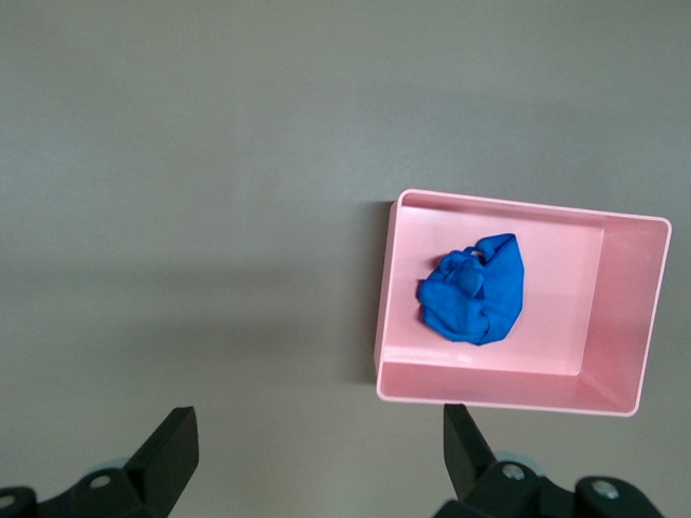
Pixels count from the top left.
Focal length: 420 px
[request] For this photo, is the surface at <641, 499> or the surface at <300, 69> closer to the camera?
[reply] Should be the surface at <641, 499>.
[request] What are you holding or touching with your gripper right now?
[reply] Nothing that I can see.
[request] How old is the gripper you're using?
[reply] I can't tell its age from this picture.
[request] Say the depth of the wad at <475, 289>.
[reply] Around 52.2 centimetres.
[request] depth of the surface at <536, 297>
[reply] Somewhere near 58.3 centimetres.
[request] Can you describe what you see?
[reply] I see a pink rectangular tub with a crumpled blue wad of material inside, sitting on a plain grey surface, with my two black gripper fingers at the bottom of the view.
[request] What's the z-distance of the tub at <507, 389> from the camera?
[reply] Looks like 54.8 centimetres.
